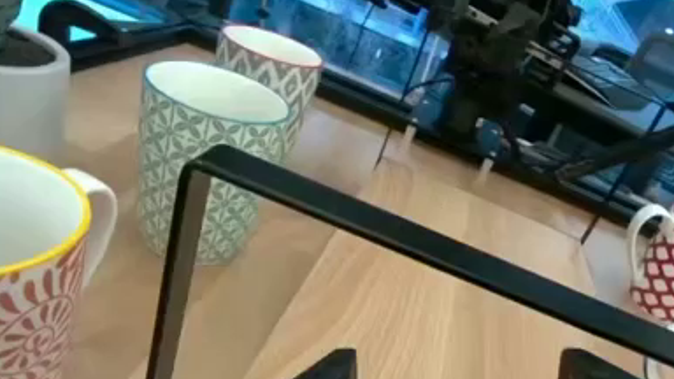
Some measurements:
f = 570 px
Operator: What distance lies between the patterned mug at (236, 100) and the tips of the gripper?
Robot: Around 30.1 centimeters
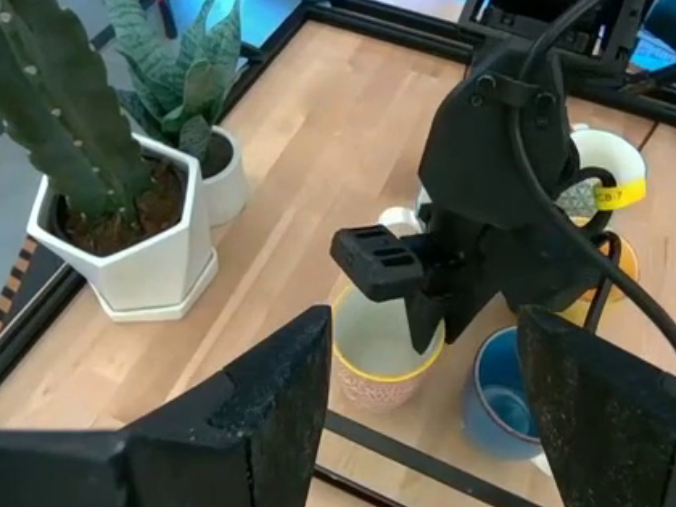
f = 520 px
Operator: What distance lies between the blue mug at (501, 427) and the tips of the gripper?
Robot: Around 27.7 centimeters
